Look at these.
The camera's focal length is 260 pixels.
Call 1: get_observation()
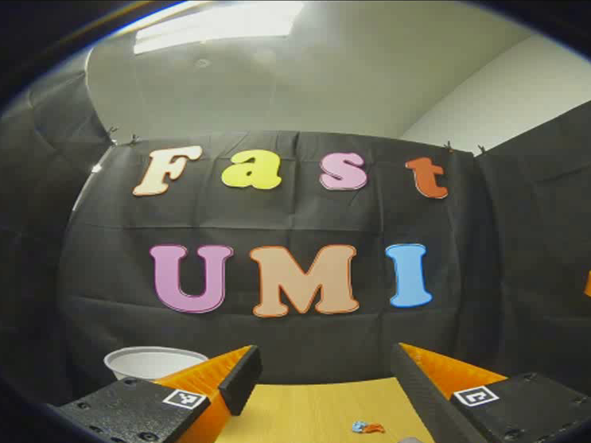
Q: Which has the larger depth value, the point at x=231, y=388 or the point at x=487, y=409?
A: the point at x=231, y=388
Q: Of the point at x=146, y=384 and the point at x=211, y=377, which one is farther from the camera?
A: the point at x=211, y=377
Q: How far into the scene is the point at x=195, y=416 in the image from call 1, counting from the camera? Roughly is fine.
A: 2 in
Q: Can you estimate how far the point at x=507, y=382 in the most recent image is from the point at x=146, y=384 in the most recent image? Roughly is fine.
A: 5 in
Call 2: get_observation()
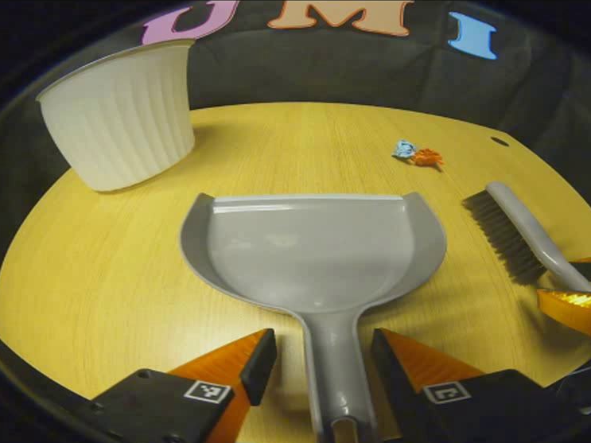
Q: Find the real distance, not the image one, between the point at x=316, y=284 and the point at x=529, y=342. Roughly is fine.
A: 7 in
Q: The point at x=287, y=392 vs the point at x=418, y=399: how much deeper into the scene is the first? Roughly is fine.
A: 2 in
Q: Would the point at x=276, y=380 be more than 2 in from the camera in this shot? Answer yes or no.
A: yes
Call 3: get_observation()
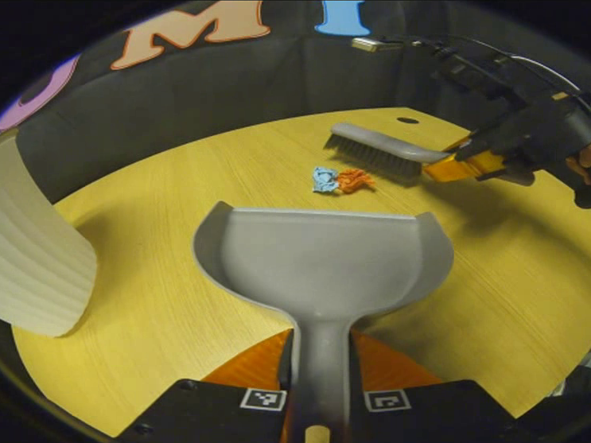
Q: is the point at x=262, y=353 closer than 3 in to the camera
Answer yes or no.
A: no
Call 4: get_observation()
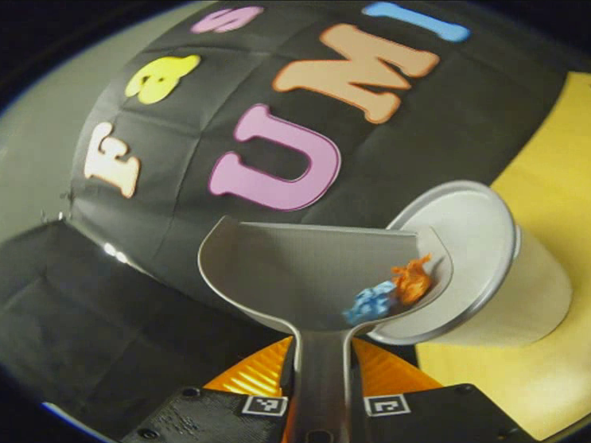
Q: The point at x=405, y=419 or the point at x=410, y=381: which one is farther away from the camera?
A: the point at x=410, y=381
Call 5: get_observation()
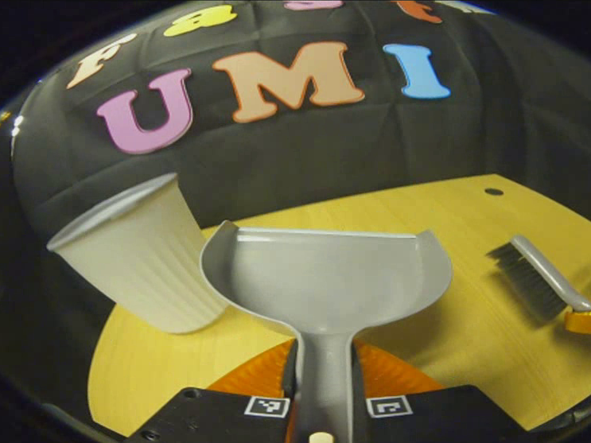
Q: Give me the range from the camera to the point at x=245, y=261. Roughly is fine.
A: 8 in
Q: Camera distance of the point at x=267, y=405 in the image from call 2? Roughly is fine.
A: 4 in
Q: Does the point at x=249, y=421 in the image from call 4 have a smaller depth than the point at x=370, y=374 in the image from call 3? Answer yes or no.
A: yes
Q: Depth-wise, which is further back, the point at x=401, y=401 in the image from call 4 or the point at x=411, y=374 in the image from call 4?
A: the point at x=411, y=374 in the image from call 4
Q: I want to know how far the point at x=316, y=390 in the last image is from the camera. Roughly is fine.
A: 4 in
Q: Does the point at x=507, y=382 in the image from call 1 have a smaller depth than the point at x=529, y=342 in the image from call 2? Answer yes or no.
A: yes
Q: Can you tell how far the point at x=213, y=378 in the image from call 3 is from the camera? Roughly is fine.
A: 3 in
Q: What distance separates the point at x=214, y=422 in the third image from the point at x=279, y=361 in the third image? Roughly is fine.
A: 2 in
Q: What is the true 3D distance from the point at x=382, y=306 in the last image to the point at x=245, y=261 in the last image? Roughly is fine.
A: 5 in
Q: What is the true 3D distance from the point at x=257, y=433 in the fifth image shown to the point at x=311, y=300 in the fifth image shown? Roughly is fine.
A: 5 in
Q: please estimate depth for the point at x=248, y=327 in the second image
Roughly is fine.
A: 6 in
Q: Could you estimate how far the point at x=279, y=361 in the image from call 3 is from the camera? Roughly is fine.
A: 4 in
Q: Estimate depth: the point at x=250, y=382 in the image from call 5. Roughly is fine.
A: 3 in
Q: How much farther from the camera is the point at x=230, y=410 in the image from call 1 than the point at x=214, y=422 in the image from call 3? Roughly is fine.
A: 1 in
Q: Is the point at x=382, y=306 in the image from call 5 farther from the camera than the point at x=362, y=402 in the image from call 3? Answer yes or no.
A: yes
